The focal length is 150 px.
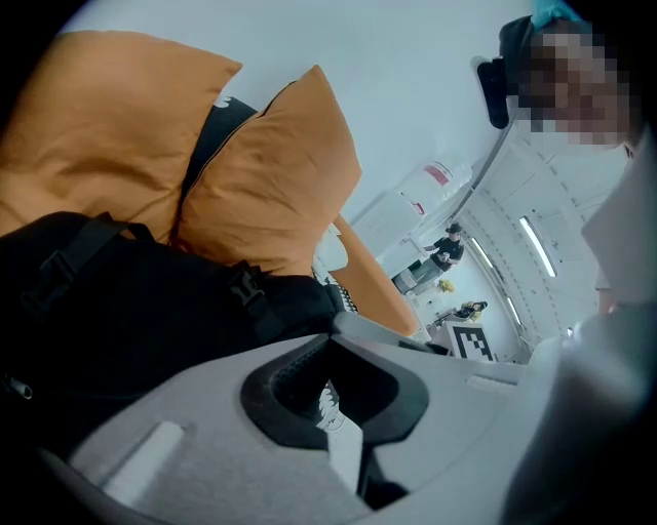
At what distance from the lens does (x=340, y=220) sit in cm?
62.3

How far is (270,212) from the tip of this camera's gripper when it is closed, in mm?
275

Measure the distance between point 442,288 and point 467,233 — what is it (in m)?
5.084

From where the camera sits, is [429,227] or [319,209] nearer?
[319,209]

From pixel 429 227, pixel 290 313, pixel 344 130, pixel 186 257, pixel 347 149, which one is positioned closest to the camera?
pixel 290 313

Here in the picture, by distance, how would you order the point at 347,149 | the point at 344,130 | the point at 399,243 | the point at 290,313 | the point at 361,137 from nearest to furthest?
the point at 290,313, the point at 344,130, the point at 347,149, the point at 361,137, the point at 399,243

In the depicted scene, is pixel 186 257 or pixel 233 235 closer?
pixel 186 257

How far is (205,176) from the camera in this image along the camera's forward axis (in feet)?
0.712

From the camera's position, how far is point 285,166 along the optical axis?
28.4 cm

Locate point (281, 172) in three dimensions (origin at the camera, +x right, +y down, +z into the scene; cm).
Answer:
(-9.0, -17.9, 28.4)

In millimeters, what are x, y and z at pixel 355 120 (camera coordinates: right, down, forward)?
(103, -488, 423)

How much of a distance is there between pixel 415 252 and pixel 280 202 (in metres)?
1.811

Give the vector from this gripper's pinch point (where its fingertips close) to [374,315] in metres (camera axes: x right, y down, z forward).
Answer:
(0.169, 0.150, 0.427)

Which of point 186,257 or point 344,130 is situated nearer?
point 186,257

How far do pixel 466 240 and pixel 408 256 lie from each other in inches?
179.21

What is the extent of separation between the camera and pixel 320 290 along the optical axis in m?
0.180

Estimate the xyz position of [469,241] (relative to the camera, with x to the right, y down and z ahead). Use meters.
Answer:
(4.891, -0.640, 4.125)

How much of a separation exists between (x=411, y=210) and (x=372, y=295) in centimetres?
62.1

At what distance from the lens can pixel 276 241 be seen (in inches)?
13.08

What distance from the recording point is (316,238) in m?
0.458

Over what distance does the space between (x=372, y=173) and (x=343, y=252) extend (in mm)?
486

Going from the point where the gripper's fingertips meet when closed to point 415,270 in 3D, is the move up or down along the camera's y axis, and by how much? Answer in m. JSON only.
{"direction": "down", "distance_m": 0.147}

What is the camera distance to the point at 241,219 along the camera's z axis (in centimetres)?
26.4

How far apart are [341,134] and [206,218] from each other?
379 millimetres

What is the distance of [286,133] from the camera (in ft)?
0.835

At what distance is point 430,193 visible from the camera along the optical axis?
31.77 inches

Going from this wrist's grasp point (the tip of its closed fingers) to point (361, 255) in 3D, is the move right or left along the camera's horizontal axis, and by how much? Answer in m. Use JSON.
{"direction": "right", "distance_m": 0.127}
